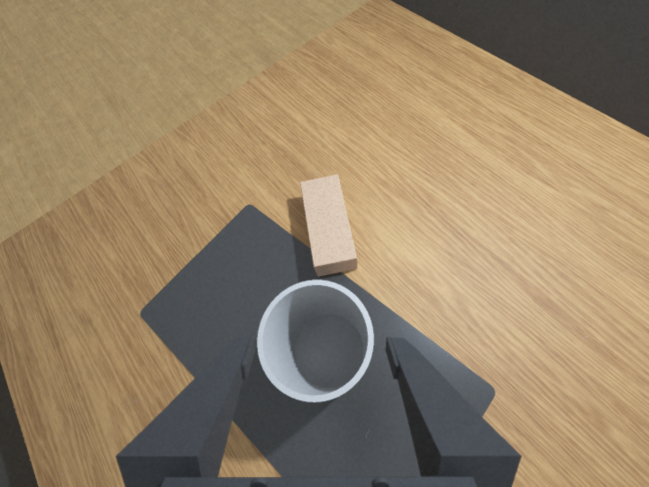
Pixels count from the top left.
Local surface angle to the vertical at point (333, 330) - 90°
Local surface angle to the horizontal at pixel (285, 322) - 89°
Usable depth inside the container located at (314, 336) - 4.9 inches
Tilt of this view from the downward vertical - 25°
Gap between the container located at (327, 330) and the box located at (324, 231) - 1.9 inches
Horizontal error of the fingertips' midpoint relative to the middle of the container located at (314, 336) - 1.0 inches
